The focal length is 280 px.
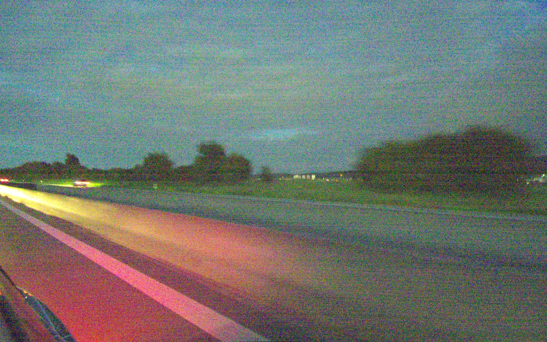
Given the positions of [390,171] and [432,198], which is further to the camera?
[390,171]

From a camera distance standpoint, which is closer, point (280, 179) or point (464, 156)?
point (464, 156)

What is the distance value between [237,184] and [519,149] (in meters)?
29.6

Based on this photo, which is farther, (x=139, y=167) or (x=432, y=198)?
(x=139, y=167)

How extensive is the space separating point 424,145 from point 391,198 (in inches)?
226

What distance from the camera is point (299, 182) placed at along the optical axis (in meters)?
35.2

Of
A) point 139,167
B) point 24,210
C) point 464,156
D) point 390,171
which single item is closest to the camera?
point 24,210

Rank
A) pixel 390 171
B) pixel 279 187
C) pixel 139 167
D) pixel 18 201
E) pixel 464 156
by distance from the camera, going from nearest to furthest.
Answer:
pixel 18 201 → pixel 464 156 → pixel 390 171 → pixel 279 187 → pixel 139 167

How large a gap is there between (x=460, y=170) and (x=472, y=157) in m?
1.52

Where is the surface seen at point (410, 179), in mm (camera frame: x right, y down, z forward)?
(12026, 803, 24154)

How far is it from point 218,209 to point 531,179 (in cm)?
2278

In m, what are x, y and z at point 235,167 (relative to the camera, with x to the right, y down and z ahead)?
(-4.72, -0.39, 40.05)

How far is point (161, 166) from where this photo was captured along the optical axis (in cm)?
5610

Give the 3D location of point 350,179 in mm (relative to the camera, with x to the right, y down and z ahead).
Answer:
(9494, 1016, 33270)

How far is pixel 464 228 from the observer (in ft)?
15.9

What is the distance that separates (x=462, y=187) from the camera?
72.0 feet

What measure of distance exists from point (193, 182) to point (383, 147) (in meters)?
31.3

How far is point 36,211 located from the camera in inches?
496

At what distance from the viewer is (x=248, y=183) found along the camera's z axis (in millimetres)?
38296

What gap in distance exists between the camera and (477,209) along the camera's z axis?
1757 cm

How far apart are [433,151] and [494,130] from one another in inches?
166

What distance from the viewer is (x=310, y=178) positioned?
36.7m

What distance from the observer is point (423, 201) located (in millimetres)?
20628
